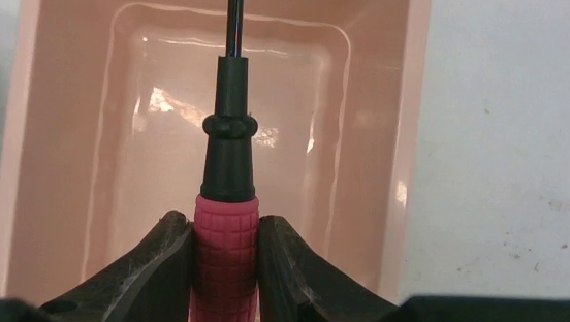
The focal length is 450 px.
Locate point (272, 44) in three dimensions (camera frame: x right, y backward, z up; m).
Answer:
(-0.011, -0.365, 0.094)

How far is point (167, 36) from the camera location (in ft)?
1.17

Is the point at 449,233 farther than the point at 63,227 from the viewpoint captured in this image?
Yes

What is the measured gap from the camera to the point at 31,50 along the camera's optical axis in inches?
8.72

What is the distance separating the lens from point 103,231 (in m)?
0.34

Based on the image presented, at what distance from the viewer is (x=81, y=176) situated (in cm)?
30.0

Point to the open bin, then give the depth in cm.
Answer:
(375, 124), 28.2 cm

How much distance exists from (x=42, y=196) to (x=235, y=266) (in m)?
0.17

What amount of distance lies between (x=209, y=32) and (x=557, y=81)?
293 mm

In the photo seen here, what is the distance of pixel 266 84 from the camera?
37.0 centimetres

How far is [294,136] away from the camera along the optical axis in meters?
0.37

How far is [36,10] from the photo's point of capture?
222 millimetres

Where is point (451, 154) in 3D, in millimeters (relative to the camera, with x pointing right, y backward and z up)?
(138, -391, 6)

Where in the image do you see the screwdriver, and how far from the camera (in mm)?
[230,140], 129 mm

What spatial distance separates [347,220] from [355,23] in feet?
0.45

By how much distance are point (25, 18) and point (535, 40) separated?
38.7 centimetres

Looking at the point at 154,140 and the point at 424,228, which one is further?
the point at 424,228

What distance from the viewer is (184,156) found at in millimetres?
364

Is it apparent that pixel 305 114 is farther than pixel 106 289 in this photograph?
Yes
